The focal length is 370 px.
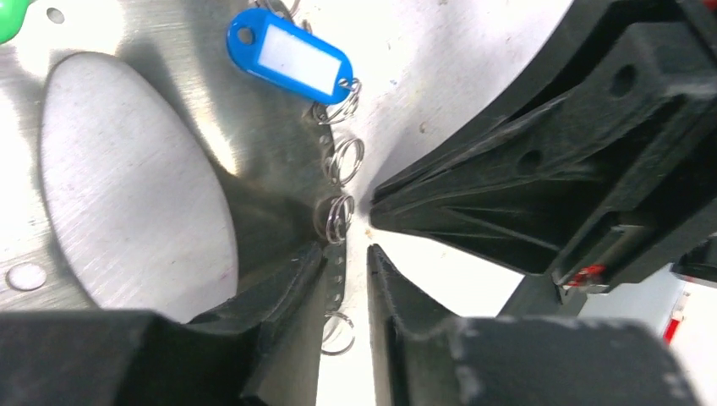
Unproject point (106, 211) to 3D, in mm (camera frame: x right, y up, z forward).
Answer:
(-80, -1, 116)

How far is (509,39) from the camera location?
0.221 metres

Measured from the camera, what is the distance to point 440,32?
18.6 centimetres

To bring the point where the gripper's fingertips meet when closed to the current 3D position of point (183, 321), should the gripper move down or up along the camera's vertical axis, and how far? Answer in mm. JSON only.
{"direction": "down", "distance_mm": 27}

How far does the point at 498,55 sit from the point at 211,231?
0.189m

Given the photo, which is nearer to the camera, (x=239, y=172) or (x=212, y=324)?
(x=212, y=324)

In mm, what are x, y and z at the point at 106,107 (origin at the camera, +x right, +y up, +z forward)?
(-76, 30, 111)

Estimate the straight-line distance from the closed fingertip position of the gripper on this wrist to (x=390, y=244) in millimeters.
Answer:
53

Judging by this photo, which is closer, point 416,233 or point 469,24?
point 416,233

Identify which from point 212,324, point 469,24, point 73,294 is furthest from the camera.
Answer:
point 469,24

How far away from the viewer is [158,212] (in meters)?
0.126

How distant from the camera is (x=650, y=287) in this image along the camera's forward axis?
0.552 meters

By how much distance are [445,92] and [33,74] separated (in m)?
0.170

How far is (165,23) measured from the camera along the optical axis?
115mm

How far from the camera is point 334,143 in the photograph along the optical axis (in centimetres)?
16.3

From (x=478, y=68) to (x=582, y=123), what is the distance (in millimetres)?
127

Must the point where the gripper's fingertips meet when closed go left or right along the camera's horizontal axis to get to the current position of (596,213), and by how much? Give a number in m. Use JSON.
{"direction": "right", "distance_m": 0.079}

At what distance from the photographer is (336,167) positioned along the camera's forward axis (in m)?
0.166

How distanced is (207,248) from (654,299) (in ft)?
2.361

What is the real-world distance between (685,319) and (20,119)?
1083mm

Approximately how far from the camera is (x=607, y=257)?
127 mm

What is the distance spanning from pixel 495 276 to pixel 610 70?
8.11 inches

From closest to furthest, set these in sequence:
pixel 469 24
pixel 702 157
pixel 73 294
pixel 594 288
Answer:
pixel 702 157 → pixel 73 294 → pixel 594 288 → pixel 469 24

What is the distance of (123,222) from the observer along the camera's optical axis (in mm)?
120

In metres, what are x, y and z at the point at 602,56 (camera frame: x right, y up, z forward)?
(0.073, 0.045, 0.108)

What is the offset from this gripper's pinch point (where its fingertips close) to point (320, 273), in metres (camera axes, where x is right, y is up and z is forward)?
(-0.009, -0.009, -0.007)
